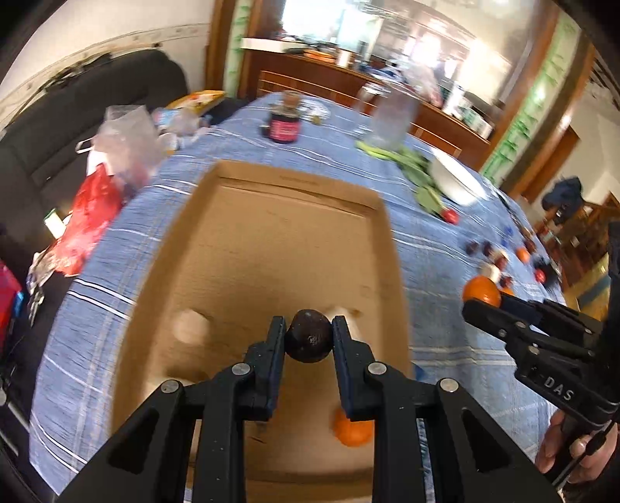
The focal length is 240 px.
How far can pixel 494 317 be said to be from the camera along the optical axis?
11.8 cm

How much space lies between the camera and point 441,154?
0.419 meters

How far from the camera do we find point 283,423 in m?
0.144

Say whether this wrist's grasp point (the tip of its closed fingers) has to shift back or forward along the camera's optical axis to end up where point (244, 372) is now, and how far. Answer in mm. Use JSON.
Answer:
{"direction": "back", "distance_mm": 58}

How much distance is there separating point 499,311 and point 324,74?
103.1 cm

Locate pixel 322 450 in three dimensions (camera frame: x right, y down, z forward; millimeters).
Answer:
(10, 143, 137)

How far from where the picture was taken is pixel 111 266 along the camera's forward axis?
16.8cm

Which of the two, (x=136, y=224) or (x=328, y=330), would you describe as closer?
(x=328, y=330)

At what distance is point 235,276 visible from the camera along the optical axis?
0.677 ft

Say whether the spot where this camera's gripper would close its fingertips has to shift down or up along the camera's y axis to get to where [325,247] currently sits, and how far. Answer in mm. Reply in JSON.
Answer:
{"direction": "up", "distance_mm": 49}

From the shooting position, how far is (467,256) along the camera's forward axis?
12.43 inches

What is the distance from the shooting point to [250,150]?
0.320 meters

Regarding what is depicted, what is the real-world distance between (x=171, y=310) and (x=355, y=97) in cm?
99.3

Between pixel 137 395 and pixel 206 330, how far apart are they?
0.081 metres

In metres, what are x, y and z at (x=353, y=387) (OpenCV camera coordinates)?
(0.014, 0.042, 0.070)

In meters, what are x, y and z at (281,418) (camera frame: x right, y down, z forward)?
(-0.020, 0.116, 0.147)

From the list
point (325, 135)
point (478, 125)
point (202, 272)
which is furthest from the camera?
point (478, 125)

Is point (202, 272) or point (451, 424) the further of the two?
point (202, 272)

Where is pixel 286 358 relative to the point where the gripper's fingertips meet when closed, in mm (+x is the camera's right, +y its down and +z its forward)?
(-17, 42, 45)

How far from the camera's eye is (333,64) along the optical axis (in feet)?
2.415

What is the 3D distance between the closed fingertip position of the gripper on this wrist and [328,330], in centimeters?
2.1

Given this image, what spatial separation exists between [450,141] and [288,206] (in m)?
0.925

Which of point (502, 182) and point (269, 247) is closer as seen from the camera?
point (269, 247)

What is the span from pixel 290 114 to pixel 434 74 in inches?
33.50

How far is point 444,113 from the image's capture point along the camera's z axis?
2.356ft

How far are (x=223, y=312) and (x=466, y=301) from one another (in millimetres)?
189

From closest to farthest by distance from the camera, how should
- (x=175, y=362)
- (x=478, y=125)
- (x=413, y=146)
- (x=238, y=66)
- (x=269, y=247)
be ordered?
1. (x=175, y=362)
2. (x=269, y=247)
3. (x=413, y=146)
4. (x=478, y=125)
5. (x=238, y=66)
